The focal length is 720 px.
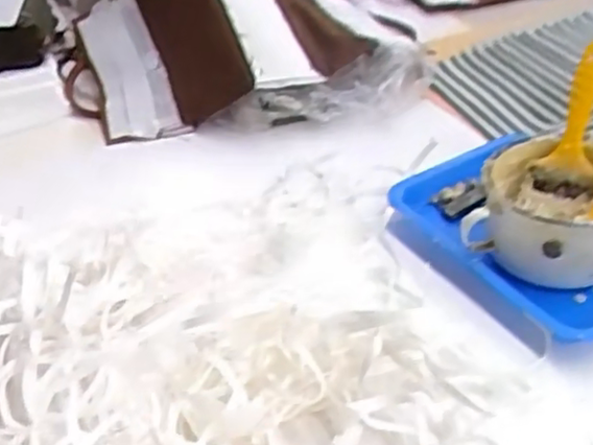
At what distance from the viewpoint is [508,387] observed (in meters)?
0.524

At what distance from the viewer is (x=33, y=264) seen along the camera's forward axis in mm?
689

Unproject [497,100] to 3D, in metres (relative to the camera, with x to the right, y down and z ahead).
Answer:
(0.281, -0.170, 0.999)

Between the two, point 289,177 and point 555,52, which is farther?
point 555,52

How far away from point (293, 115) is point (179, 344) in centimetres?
39.8

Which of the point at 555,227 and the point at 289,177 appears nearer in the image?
the point at 555,227

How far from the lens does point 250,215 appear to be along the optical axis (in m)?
0.714

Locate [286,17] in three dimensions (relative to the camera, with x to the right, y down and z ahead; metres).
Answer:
(-0.014, -0.287, 1.012)

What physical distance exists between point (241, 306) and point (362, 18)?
27.31 inches

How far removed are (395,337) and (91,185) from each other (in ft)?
1.887

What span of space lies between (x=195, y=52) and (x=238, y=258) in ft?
1.608

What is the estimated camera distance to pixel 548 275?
659 mm

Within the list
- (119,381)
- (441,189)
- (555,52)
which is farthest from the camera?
(555,52)

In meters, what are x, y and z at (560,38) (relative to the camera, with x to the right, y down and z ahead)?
(0.389, -0.272, 1.051)

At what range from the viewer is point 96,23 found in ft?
3.546

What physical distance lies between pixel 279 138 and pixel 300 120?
3.6 cm

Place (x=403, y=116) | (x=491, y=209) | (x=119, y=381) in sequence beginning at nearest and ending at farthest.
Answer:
(x=119, y=381)
(x=491, y=209)
(x=403, y=116)

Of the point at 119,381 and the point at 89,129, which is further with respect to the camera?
the point at 89,129

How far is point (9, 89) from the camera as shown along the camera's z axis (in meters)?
0.994

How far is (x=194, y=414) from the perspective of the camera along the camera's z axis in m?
0.552

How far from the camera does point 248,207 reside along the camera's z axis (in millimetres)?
723

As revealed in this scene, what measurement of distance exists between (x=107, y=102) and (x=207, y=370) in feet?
1.933

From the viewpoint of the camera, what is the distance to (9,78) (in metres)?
0.994
